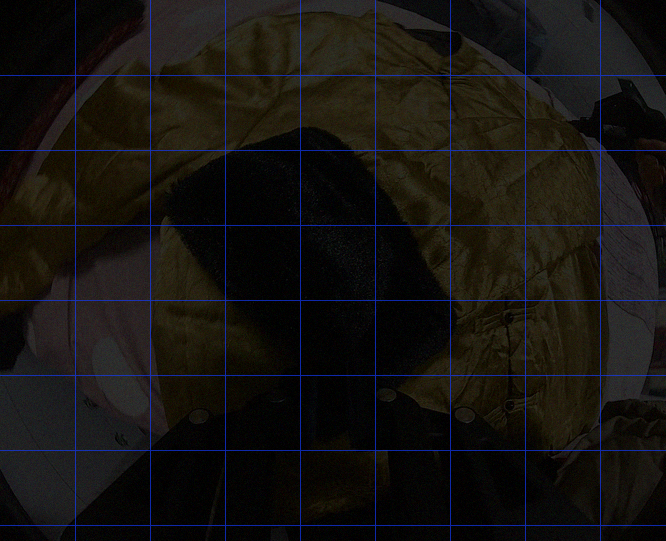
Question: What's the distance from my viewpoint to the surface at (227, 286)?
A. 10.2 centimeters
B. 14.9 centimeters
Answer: A

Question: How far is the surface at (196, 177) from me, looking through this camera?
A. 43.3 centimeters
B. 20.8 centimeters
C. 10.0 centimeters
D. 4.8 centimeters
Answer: C

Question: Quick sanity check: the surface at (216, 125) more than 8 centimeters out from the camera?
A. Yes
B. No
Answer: A

